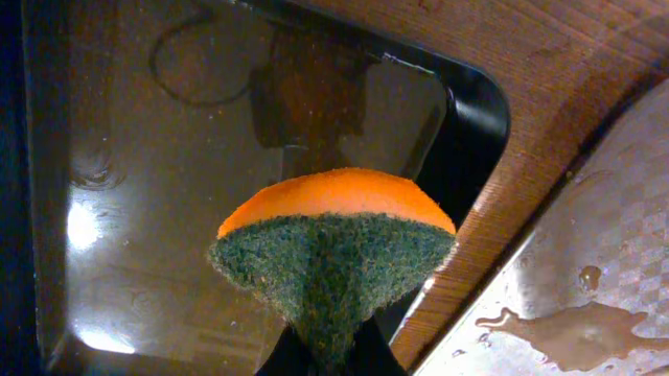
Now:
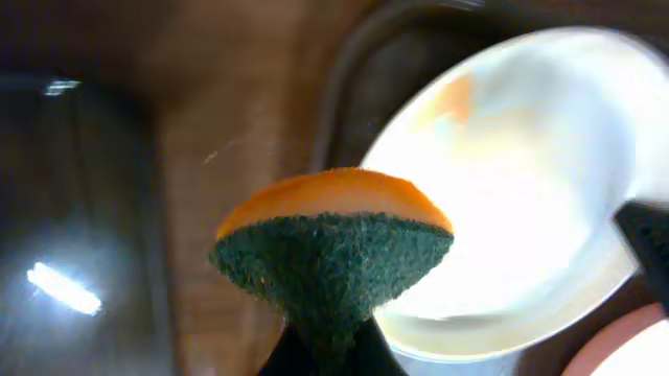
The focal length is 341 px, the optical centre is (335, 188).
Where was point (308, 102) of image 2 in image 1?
[572, 124]
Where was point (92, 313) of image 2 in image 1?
hidden
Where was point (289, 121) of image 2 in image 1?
[548, 136]
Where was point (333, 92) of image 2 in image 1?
[598, 120]
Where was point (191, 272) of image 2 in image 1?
hidden
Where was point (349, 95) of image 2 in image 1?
[609, 126]
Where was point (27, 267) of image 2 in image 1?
hidden
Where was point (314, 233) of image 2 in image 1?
moved
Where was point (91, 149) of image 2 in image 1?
[375, 117]
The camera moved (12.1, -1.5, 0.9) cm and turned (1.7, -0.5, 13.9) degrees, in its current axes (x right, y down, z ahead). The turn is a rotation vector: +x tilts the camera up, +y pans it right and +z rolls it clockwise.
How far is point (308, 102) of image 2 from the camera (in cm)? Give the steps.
In image 1: (572, 124)
Lens distortion: small
Corrected for the turn = (572, 124) rotated by (-1.7, 0.5, -13.9) degrees = (553, 79)
Shift in x = 553 - 308 = 245 px
Pixels from centre = 553 - 335 = 218 px
Depth = (focal length * move right - pixels from centre * move ahead) / shift = (341 * 12.1 - 218 * 0.9) / 245 = (4126.1 - 196.2) / 245 = 3929.9 / 245 = 16.0 cm
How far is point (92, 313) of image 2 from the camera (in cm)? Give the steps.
In image 1: hidden, so can't triangulate
Estimated depth ~ 18.2 cm
